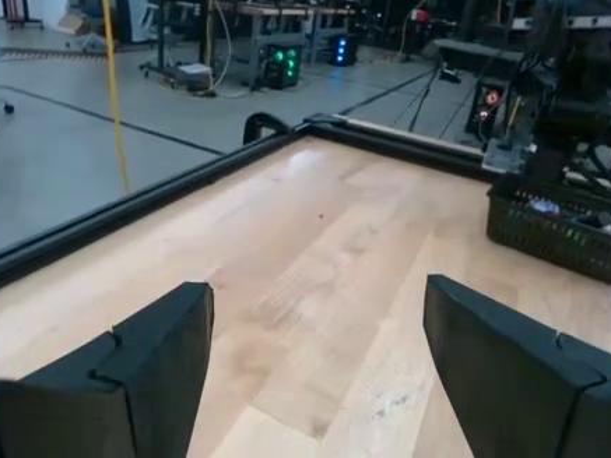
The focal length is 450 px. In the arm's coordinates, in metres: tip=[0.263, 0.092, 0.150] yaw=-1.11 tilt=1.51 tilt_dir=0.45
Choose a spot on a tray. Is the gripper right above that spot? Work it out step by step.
Tray: at (573, 228)
Spot straight below the gripper: below the image
Error right in the image ≈ 0.294 m
Error up in the image ≈ 0.302 m
Image right, in the arm's axes = (cos(yaw), sin(yaw)) = (cos(-1.11), sin(-1.11)) = (0.445, -0.896)
Image up, in the arm's axes = (-sin(yaw), cos(yaw)) = (0.896, 0.445)
Move = error right × image right + error up × image up = 0.294 × (0.445, -0.896) + 0.302 × (0.896, 0.445) = (0.401, -0.129) m
New position = tip + move = (0.263, 0.092) + (0.401, -0.129) = (0.664, -0.037) m
Distance to move = √(0.401² + (-0.129)²) = 0.421 m
Lined up (within 0.02 m)? 0.421 ≥ 0.02, so no
